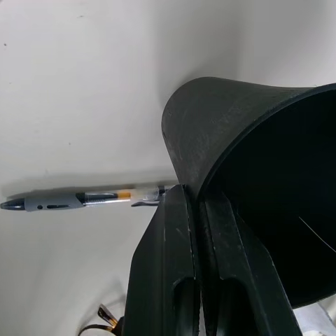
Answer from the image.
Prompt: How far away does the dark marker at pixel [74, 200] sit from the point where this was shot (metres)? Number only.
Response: 0.194

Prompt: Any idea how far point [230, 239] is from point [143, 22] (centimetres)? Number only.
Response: 15.9

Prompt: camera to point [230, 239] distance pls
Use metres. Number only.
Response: 0.065

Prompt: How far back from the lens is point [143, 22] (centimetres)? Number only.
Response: 17.5

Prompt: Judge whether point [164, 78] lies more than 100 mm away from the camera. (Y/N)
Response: Y.

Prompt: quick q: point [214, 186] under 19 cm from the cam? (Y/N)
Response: Y.

